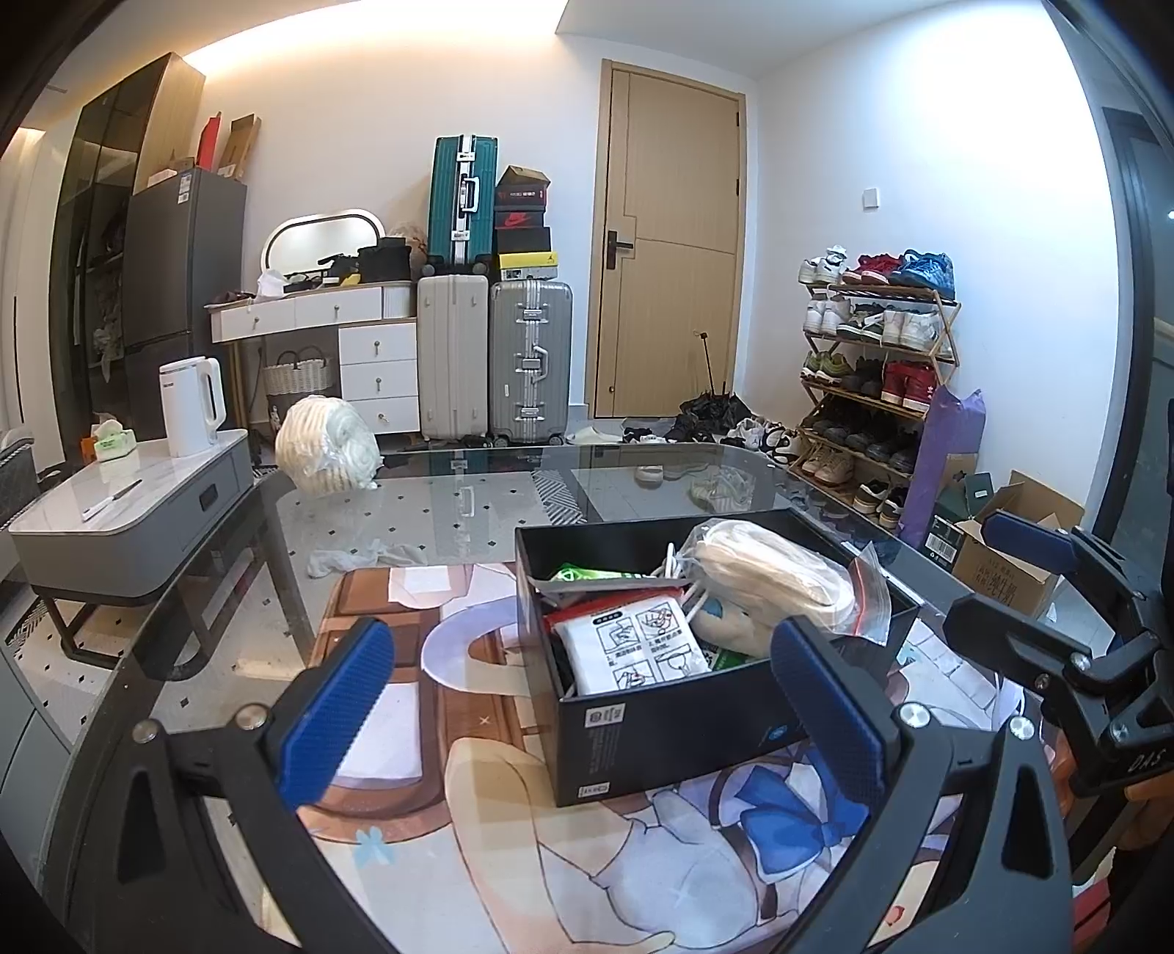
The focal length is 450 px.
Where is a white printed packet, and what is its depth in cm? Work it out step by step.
Position in the image: (635, 650)
Endpoints: (570, 663), (692, 631)
Span in the image = sqrt((692 - 570)^2 + (663 - 631)^2) = 126 px
True span ≈ 4.9 cm
Depth = focal length * true span / span in the image = 450 * 4.9 / 126 = 17.5 cm
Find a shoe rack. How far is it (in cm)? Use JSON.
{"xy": [874, 368], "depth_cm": 144.5}
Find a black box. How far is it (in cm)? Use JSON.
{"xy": [661, 723], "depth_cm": 14.2}
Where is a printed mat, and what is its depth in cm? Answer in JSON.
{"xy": [470, 808], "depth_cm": 14.9}
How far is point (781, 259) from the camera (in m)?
2.103
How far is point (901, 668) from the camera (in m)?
0.223
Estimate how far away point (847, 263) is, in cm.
145.9
